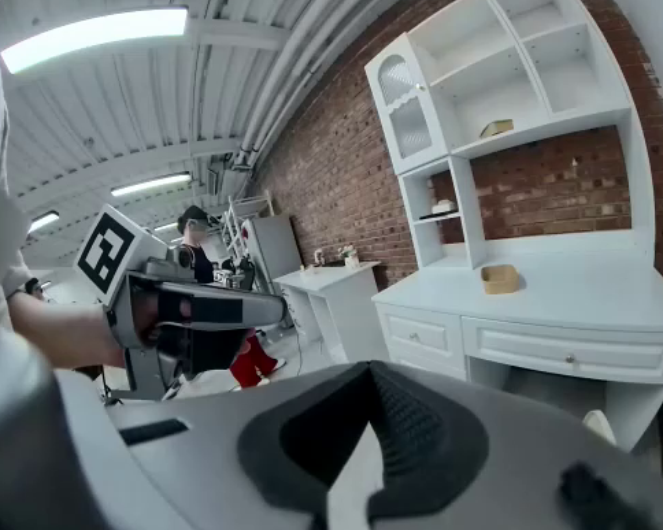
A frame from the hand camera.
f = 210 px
> The surface at (426, 143) and the surface at (366, 354): how much farther off is the second one (centimeters)? Return JSON.
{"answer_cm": 86.6}
> From this vantage point, how far off is the surface at (419, 149) (centimeters)? Return JSON.
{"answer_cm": 83.1}
> Tell me how far into the scene the surface at (499, 122) sits, measured from the camera. I need it in centimeters. Return JSON.
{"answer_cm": 53.4}
